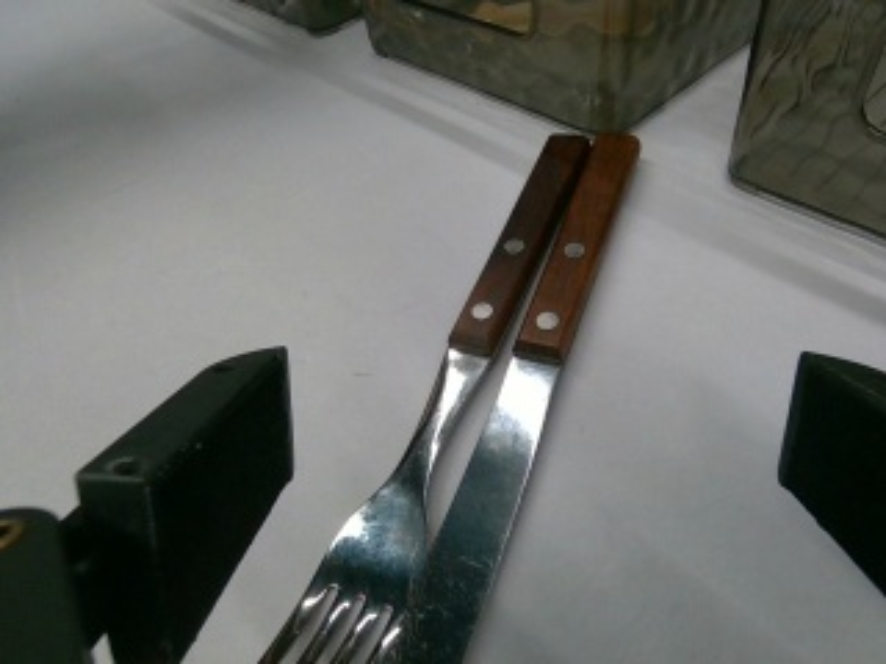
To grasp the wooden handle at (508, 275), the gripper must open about 0.6 inches.
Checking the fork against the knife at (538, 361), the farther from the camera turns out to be the knife.
